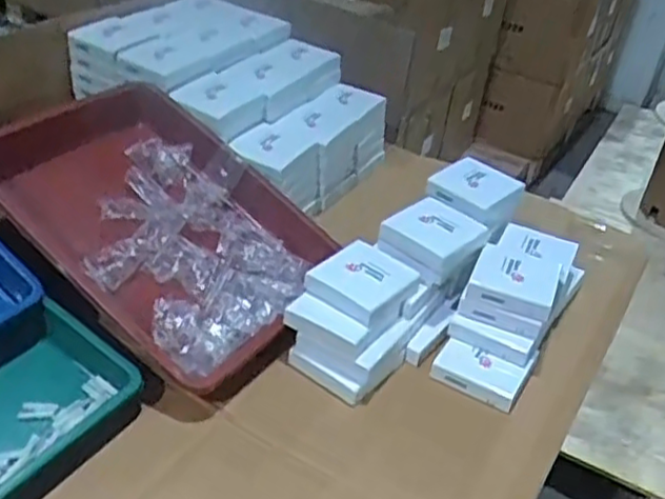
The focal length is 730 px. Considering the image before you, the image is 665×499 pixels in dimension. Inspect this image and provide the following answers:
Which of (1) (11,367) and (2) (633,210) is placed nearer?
(1) (11,367)

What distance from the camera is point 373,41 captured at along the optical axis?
3.755ft

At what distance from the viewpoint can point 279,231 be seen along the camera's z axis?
83.6 cm

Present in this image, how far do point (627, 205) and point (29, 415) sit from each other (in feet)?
7.155

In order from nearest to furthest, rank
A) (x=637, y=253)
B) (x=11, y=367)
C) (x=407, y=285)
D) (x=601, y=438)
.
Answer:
1. (x=11, y=367)
2. (x=407, y=285)
3. (x=637, y=253)
4. (x=601, y=438)

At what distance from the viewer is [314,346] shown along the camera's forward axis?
2.316 ft

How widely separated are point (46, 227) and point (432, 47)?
1210mm

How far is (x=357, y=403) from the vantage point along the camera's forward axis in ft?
2.269

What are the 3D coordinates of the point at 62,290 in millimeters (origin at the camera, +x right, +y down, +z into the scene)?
(-249, 37, 672)

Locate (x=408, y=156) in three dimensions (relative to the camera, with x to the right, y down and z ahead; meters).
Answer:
(0.112, -0.137, 1.067)

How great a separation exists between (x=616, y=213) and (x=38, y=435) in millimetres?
2131

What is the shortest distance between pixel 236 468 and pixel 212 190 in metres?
0.342

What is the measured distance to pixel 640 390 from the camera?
167.9 cm

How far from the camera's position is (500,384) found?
2.368 ft

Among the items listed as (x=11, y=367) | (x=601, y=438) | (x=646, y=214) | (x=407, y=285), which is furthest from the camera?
(x=646, y=214)

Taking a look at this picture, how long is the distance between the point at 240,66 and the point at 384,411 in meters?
0.467

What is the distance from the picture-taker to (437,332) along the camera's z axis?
2.461ft

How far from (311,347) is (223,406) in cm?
10.0

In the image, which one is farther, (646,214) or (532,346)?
(646,214)

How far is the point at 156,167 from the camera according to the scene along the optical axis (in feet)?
2.700

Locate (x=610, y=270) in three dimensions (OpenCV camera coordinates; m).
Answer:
(0.351, 0.026, 0.909)

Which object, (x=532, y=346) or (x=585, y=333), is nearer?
(x=532, y=346)

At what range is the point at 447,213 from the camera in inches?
31.16
